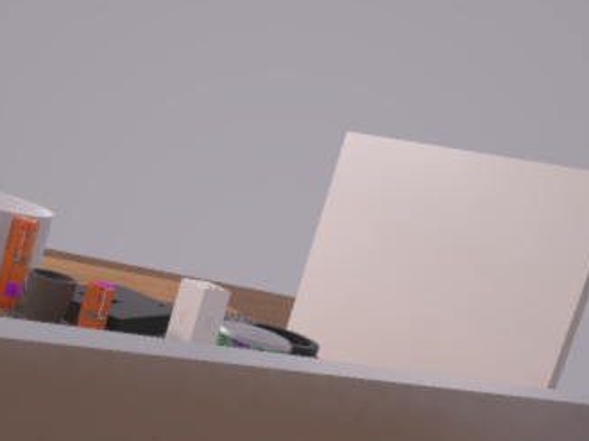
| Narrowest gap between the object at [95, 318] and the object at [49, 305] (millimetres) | 16 |
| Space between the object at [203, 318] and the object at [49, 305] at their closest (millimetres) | 93 |
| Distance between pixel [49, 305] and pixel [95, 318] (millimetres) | 48 |
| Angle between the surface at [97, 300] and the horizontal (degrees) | 90 |
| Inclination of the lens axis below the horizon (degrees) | 1 |
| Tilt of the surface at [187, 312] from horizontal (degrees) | 89 |
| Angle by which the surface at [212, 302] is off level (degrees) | 89 |
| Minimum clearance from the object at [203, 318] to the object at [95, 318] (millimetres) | 60 |
